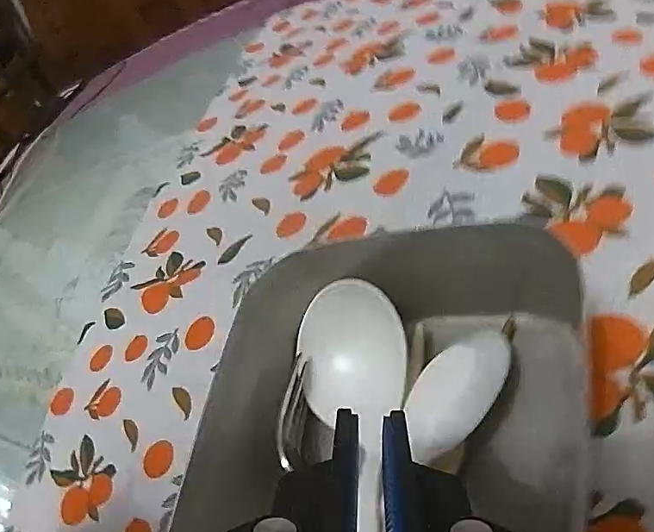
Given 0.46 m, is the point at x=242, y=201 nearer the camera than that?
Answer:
yep
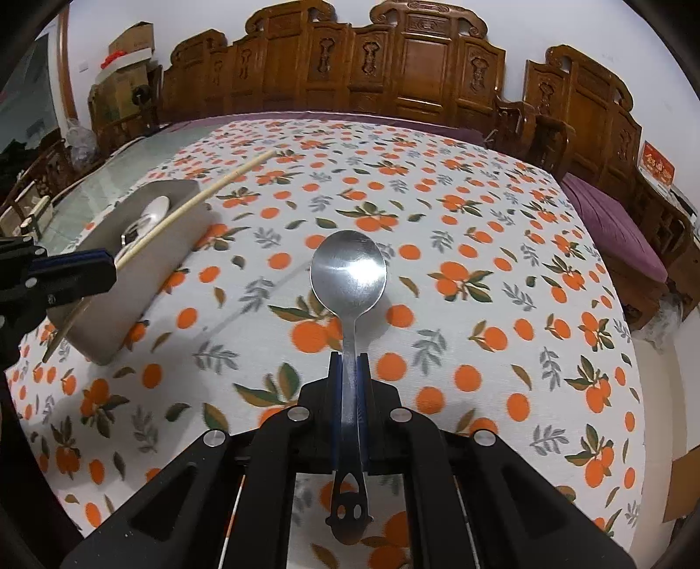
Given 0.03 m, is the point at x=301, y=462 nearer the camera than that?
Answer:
nope
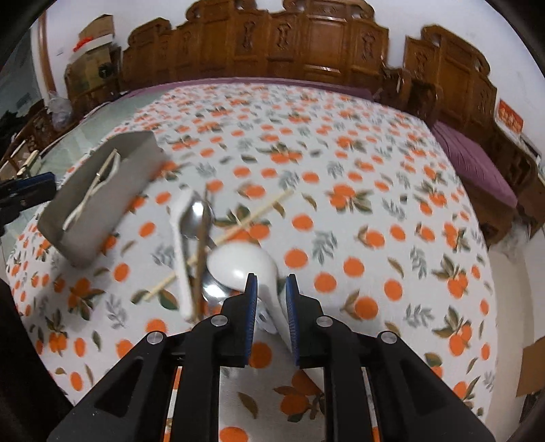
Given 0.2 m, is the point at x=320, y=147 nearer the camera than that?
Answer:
nope
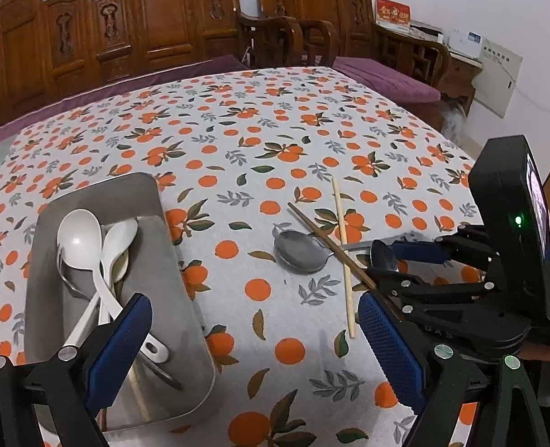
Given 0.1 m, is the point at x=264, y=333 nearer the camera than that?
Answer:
nope
